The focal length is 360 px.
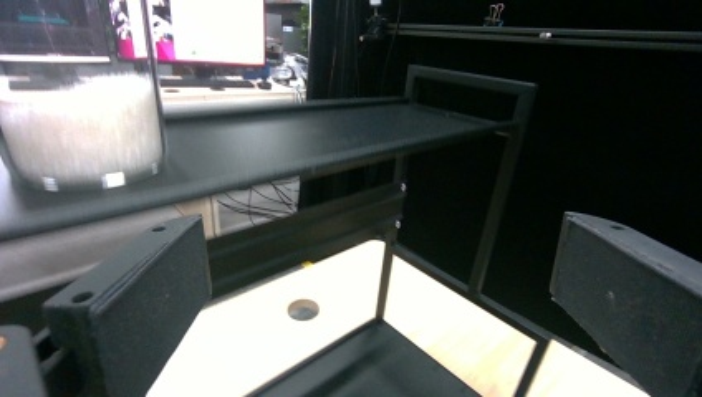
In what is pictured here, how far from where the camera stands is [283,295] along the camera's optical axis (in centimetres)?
57.5

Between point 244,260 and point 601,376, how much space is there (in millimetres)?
487

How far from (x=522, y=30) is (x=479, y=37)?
0.402 feet

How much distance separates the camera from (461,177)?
3.758ft

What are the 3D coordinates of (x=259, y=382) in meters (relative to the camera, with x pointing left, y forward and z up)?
(0.109, 0.424, -0.218)

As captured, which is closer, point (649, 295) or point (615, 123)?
point (649, 295)

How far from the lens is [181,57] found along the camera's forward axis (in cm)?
173.5

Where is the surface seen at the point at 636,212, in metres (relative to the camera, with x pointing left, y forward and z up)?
(-0.659, 0.824, -0.031)

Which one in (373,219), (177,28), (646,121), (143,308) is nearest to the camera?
(143,308)

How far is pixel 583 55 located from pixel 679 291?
3.323 feet

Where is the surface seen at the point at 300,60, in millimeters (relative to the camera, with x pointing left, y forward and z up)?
(295, 2090, 809)

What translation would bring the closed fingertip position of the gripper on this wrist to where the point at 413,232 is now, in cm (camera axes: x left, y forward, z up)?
(-22.0, 122.1, -11.6)

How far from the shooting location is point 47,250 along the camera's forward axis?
160.9cm

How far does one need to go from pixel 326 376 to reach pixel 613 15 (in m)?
0.99

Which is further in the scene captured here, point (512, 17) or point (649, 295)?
point (512, 17)

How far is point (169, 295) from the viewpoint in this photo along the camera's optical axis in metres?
0.07

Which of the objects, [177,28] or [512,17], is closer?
[512,17]

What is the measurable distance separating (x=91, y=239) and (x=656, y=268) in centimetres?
211.5

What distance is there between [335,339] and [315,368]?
0.05 meters

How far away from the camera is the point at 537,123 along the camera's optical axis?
3.186 feet

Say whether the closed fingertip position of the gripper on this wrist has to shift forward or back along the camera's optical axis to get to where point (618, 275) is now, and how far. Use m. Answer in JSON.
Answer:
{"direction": "back", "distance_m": 0.039}

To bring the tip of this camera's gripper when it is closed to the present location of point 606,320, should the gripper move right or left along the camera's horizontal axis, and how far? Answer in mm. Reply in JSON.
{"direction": "right", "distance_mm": 46}

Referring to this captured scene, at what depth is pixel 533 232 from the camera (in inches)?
39.88

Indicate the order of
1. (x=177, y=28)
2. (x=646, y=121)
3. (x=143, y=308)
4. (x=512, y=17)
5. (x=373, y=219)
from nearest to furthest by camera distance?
(x=143, y=308) < (x=373, y=219) < (x=646, y=121) < (x=512, y=17) < (x=177, y=28)

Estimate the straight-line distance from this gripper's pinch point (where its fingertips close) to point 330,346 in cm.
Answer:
40.3

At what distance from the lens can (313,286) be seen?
0.60 m

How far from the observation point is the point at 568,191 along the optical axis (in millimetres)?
931
